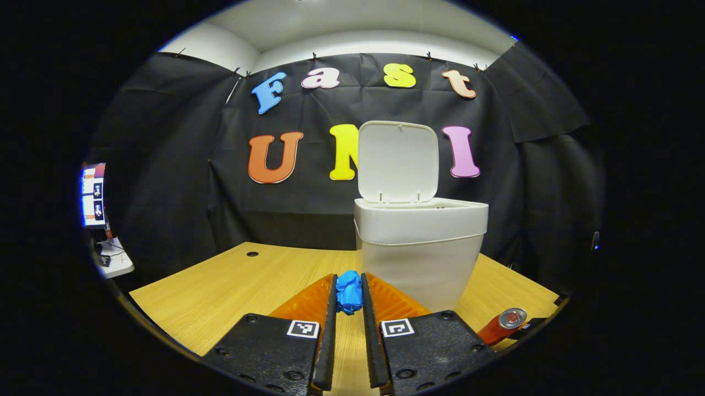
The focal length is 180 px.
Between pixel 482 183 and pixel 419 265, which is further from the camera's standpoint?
pixel 482 183

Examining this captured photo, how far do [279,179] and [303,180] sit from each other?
4.56 inches

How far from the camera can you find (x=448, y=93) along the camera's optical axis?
65.6cm

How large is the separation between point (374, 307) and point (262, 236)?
79.7cm

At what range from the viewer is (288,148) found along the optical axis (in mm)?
750

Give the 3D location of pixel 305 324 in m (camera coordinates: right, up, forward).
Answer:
(-0.022, -0.067, 0.064)

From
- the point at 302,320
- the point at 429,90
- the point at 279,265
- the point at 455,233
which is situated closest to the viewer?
the point at 302,320

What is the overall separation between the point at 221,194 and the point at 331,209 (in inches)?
23.50

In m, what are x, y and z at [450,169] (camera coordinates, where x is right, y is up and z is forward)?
(0.454, 0.173, 0.703)

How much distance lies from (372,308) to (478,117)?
3.398 feet

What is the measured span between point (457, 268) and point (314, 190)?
645 millimetres

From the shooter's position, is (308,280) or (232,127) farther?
(232,127)

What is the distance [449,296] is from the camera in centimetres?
20.2

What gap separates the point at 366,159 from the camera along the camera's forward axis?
0.349 m

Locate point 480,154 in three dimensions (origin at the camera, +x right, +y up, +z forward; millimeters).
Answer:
(638, 270, 671)

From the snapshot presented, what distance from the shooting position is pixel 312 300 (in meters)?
0.097

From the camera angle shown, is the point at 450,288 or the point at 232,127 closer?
the point at 450,288

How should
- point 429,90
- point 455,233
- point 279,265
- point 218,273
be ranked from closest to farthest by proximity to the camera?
1. point 455,233
2. point 218,273
3. point 279,265
4. point 429,90

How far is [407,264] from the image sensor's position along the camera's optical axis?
0.615 ft

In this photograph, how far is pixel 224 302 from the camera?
276 millimetres

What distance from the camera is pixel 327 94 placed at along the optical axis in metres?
0.732

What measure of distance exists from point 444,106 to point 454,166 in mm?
362

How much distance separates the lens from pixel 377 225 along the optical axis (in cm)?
18.1
